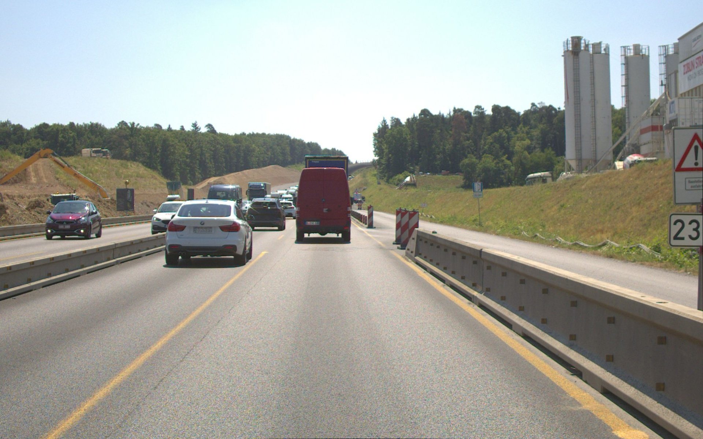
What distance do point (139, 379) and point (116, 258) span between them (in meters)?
17.2

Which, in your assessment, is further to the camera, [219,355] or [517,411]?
[219,355]

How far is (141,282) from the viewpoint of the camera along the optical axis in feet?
72.8

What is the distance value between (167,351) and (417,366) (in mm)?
2639

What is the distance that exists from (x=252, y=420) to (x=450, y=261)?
54.1 ft

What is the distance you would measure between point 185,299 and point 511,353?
7652 mm

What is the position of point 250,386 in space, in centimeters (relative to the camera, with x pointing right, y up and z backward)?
(-79, -137, -1004)

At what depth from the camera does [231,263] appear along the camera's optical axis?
2900 centimetres

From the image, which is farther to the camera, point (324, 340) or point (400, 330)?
point (400, 330)

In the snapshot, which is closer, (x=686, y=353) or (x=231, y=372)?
(x=686, y=353)

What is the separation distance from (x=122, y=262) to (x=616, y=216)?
31.0 metres

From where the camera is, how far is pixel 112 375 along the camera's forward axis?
10684mm

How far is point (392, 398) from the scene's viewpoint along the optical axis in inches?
379

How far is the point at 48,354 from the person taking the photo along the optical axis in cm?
1214

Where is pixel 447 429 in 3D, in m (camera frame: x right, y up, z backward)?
(0.65, -1.40, -8.24)

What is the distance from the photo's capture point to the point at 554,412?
8986 mm

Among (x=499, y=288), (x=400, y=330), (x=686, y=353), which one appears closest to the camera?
(x=686, y=353)

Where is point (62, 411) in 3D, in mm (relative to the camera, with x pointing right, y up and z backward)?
(-2044, -1393, -8941)

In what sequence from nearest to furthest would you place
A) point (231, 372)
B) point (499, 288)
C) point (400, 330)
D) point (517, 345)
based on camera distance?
point (231, 372) < point (517, 345) < point (400, 330) < point (499, 288)

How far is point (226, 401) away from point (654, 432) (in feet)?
10.5

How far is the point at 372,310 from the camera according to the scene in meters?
17.1

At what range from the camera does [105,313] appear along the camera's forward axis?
16645 mm

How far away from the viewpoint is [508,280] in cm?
1642
